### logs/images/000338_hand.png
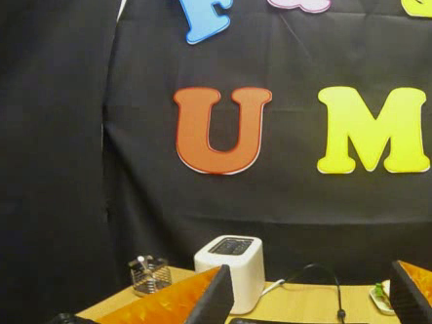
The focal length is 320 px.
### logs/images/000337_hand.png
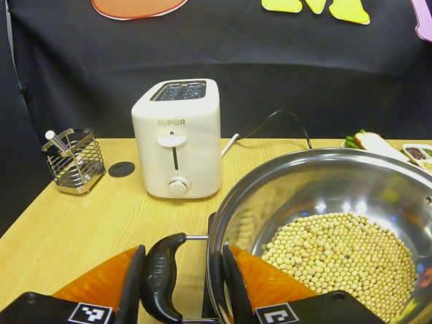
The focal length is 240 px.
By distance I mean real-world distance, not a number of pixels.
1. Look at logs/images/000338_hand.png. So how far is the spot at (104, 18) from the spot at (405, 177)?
Just about 1246 mm.
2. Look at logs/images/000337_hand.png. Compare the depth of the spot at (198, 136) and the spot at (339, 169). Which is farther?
The spot at (198, 136), it's more distant.
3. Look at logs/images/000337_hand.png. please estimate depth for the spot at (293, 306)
About 69 mm.
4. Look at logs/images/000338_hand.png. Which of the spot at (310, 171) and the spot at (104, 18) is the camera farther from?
It's the spot at (104, 18).
